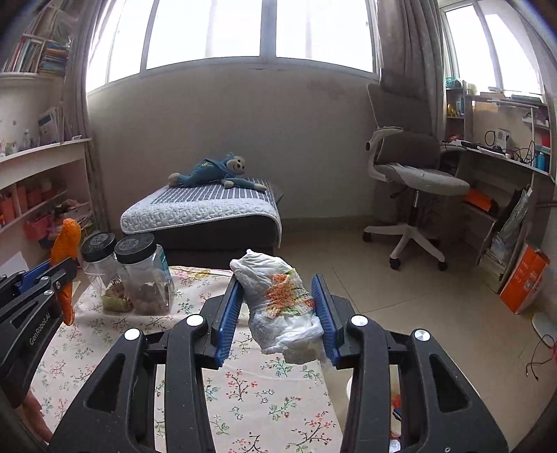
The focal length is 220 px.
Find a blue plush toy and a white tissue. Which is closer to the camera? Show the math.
Blue plush toy: at (209, 170), depth: about 90.0 cm
White tissue: at (291, 331), depth: about 8.7 cm
Compare the depths: 8.7 < 90.0
Closer to the camera: white tissue
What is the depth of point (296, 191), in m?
1.311
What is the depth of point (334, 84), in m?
1.066
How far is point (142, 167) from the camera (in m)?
1.087
